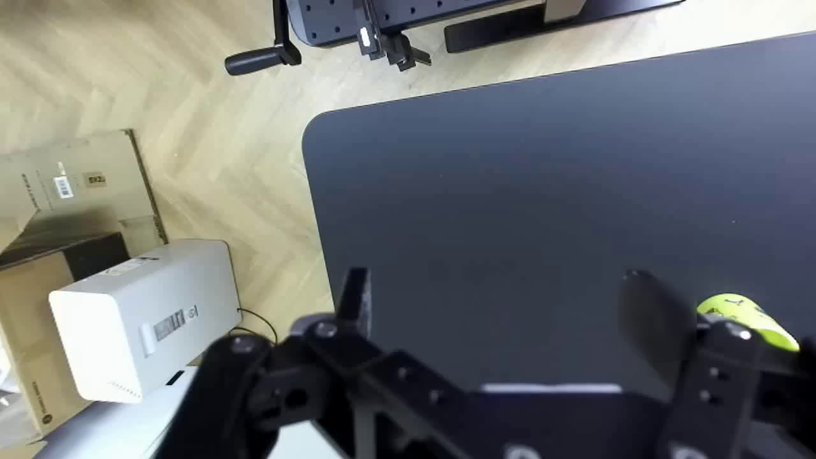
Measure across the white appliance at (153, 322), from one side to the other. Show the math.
Physical span ≈ 37.5 cm
Edge pixels: (128, 261), (175, 373)
Span in the image = √((175 − 128)² + (373 − 261)²) = 121 px
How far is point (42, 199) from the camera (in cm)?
179.3
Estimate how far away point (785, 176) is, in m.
0.567
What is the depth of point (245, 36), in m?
1.450
